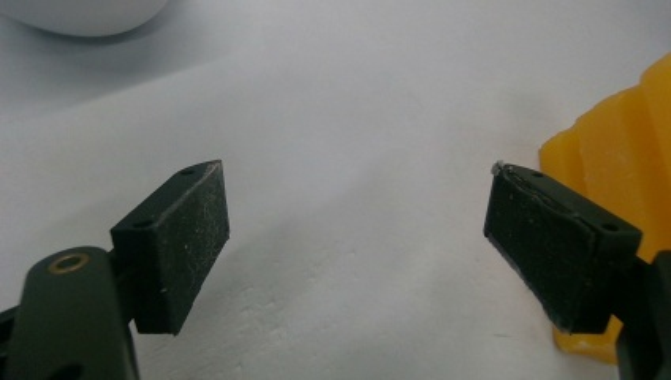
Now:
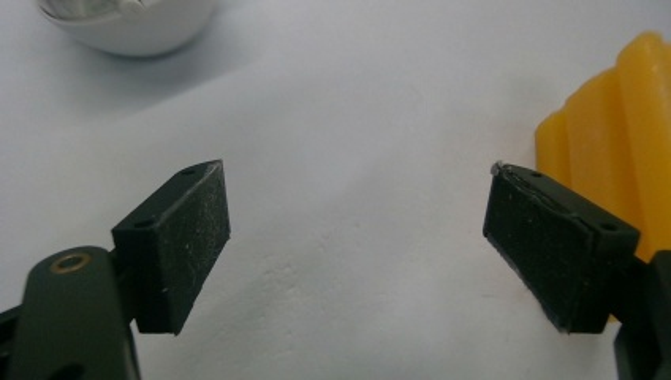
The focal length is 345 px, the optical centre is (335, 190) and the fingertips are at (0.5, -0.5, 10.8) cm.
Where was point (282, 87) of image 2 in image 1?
[265, 85]
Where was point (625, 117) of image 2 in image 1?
[656, 142]
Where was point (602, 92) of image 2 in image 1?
[622, 113]
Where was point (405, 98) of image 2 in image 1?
[404, 106]
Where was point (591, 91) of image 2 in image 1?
[608, 110]
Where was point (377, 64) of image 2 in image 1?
[373, 67]
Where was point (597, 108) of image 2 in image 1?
[618, 130]
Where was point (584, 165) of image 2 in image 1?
[604, 191]
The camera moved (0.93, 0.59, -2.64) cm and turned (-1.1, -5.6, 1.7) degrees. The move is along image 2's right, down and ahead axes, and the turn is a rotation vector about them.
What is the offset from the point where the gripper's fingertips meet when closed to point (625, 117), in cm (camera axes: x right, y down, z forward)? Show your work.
Same point in image 1: (656, 142)
Lens distortion: small
Corrected for the turn = (656, 142) rotated by (1.1, 5.6, -1.7) degrees = (725, 119)
Disparity in x = 725 - 625 = 100 px
Pixels from centre = 725 - 335 = 390 px
Depth = (focal length * move right - pixels from centre * move ahead) / disparity = (345 * 0.93 - 390 * (-2.64)) / 100 = (320.85 - (-1029.6)) / 100 = 1350.45 / 100 = 13.5 cm
Right of the camera ~ 11.5 cm
Down from the camera ~ -2.9 cm
Offset = (right, down, depth) - fingertips = (11.5, -2.9, 13.5) - (0.5, -0.5, 10.8) = (11.0, -2.4, 2.7) cm
Would closing now pinch that exact spot? no
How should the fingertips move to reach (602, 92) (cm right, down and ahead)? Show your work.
Same point in image 1: (622, 113)
Lens distortion: small
Corrected for the turn = (622, 113) rotated by (1.1, 5.6, -1.7) degrees = (683, 89)
Disparity in x = 683 - 602 = 81 px
Pixels from centre = 683 - 335 = 348 px
Depth = (focal length * move right - pixels from centre * move ahead) / disparity = (345 * 0.93 - 348 * (-2.64)) / 81 = (320.85 - (-918.72)) / 81 = 1239.57 / 81 = 15.3 cm
Right of the camera ~ 12.0 cm
Down from the camera ~ -4.4 cm
Offset = (right, down, depth) - fingertips = (12.0, -4.4, 15.3) - (0.5, -0.5, 10.8) = (11.5, -3.9, 4.5) cm
Would closing now pinch that exact spot? no
